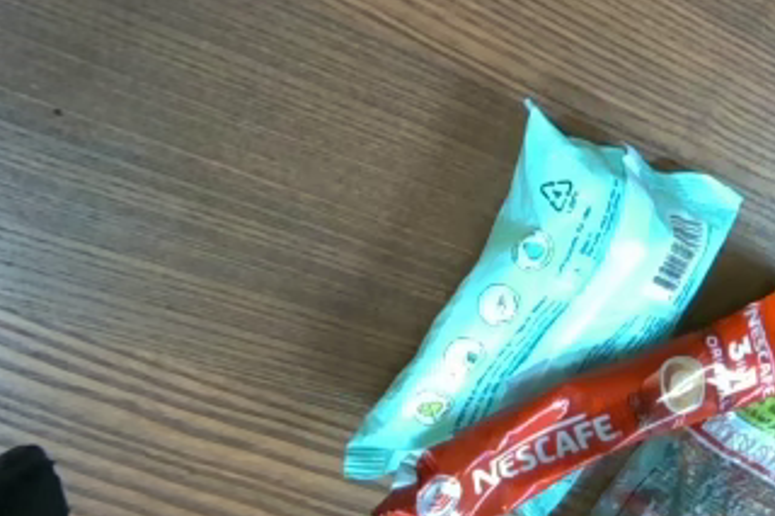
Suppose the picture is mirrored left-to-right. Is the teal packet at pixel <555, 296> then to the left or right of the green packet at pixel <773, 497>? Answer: right
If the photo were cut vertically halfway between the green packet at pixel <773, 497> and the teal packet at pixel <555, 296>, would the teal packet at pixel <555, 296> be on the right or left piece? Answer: left
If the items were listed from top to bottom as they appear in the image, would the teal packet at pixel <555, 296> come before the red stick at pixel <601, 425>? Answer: yes
